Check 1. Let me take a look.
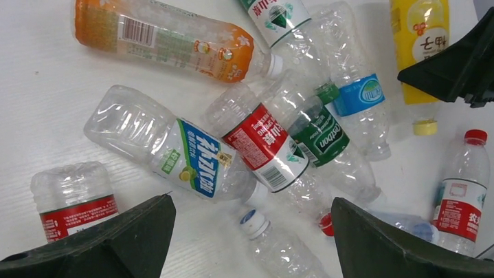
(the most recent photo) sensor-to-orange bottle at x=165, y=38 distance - 0.299 m
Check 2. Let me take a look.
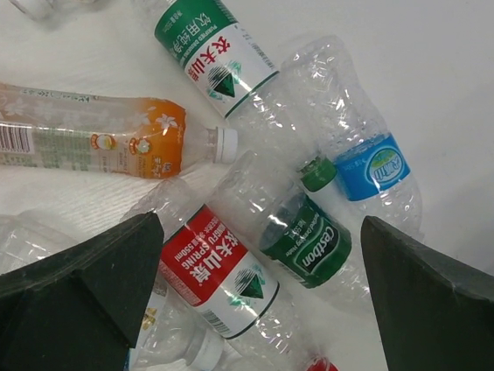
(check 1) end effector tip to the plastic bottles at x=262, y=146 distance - 0.186 m
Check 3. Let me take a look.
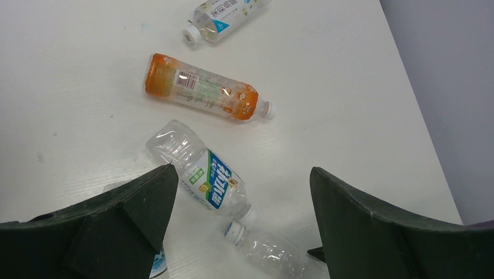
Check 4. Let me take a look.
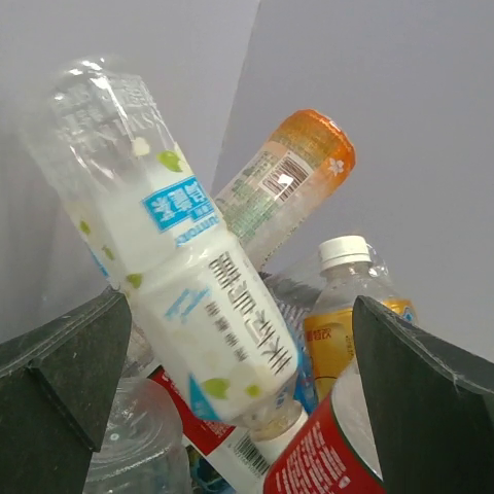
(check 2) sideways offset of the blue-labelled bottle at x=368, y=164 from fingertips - 0.086 m to the right
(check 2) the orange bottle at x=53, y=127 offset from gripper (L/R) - 0.148 m to the left
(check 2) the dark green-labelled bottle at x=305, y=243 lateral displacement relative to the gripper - 0.031 m to the right
